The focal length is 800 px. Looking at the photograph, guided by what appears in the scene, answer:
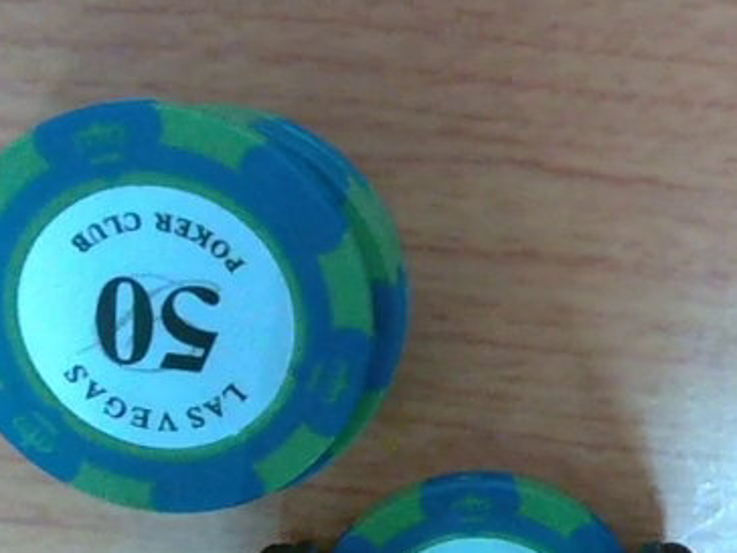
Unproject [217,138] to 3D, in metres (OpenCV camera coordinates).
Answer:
(-0.013, -0.012, 0.071)

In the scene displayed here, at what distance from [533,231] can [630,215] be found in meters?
0.010

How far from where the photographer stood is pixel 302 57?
0.081 metres

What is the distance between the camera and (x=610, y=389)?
0.086 meters

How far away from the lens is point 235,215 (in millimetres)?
72

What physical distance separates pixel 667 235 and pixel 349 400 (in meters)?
0.038

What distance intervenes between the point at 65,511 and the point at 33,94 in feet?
0.157

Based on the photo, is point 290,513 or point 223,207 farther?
point 290,513

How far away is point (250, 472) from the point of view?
7.9 centimetres

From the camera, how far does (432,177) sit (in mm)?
83

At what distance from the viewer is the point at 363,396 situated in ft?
0.255

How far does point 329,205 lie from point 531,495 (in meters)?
0.040

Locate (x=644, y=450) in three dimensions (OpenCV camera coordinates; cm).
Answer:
(3.2, 2.0, 8.8)

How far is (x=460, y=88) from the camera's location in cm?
8.0

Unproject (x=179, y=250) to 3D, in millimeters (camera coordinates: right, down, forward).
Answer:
(-17, -2, 74)

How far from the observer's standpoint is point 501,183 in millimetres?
82

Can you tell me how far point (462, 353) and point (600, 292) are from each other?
1.7 centimetres

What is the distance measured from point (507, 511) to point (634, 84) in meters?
0.047

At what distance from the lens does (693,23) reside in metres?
0.076

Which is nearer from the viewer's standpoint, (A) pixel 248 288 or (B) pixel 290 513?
(A) pixel 248 288
